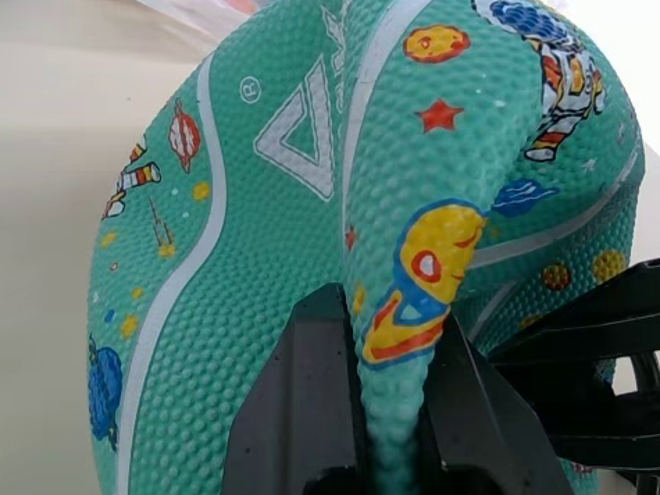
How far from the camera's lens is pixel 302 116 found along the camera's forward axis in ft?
0.391

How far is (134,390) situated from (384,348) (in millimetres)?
61

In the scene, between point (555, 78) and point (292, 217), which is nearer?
point (555, 78)

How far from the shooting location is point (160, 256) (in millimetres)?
128

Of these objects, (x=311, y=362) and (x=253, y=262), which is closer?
(x=311, y=362)

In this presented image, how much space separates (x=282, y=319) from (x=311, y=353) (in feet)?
0.127

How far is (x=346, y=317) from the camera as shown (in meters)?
0.074

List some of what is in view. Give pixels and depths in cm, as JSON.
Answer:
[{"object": "flat ball", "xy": [323, 191], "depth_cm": 11.5}]

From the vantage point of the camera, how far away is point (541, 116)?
82 millimetres

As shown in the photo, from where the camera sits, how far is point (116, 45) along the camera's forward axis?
0.323 m

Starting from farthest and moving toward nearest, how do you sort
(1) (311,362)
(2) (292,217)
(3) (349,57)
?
1. (2) (292,217)
2. (3) (349,57)
3. (1) (311,362)

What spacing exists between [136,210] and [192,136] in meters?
0.025

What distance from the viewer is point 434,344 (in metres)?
0.065

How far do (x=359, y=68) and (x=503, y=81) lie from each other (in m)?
0.022

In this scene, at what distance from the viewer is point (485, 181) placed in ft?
0.225

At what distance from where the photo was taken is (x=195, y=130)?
0.443 feet

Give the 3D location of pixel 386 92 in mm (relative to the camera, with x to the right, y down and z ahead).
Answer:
(8, -21, 76)

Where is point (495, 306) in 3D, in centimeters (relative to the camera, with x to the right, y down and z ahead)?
(3.5, 1.3, 12.0)
